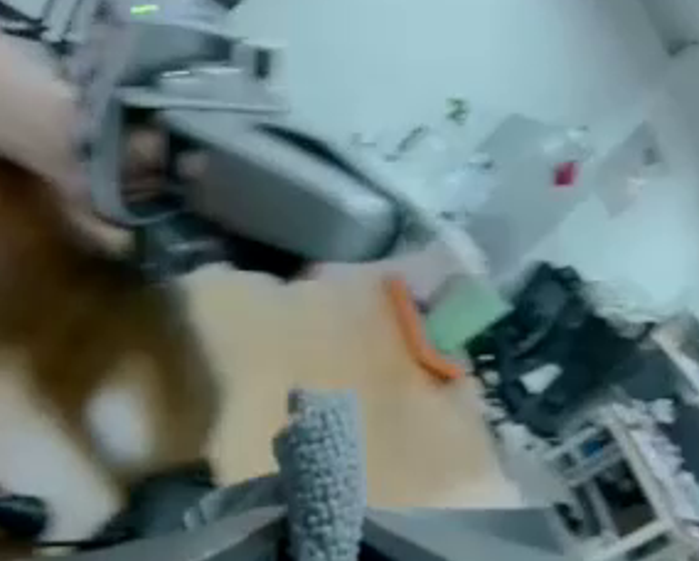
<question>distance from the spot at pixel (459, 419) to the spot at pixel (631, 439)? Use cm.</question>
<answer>269.6 cm</answer>
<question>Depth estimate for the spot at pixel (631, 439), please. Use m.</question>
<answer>2.131 m</answer>
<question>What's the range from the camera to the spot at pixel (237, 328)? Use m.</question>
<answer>0.255 m</answer>
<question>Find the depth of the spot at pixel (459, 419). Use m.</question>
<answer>0.412 m</answer>
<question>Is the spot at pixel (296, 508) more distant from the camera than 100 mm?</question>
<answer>no</answer>
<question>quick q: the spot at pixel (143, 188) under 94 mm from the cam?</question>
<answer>no</answer>
